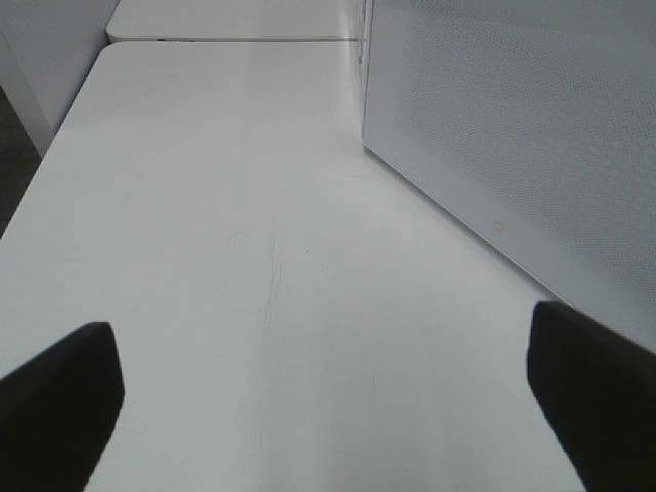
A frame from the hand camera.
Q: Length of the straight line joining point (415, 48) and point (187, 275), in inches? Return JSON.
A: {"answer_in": 10.7}
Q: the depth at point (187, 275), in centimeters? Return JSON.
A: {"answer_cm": 44.3}
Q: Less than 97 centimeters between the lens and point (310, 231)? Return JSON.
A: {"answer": true}
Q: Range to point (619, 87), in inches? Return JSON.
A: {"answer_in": 11.7}
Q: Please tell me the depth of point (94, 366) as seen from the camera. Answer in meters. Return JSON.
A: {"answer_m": 0.108}
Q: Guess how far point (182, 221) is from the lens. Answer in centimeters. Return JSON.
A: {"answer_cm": 48.4}
